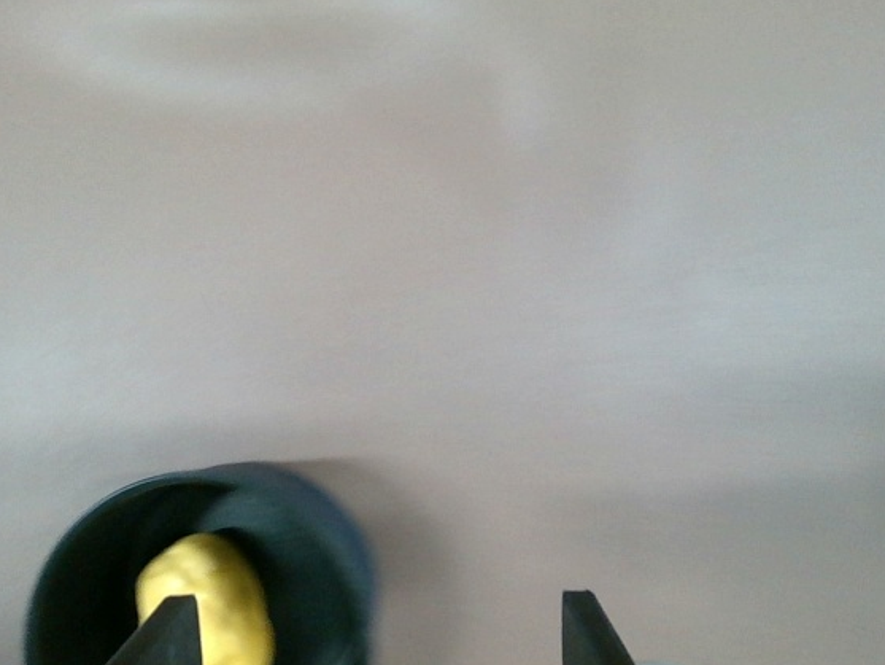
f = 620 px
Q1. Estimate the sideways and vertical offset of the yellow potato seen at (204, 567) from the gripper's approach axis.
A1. 10.4 centimeters left; 6.0 centimeters down

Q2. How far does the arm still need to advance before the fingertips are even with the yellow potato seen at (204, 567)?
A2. approximately 16.0 centimeters

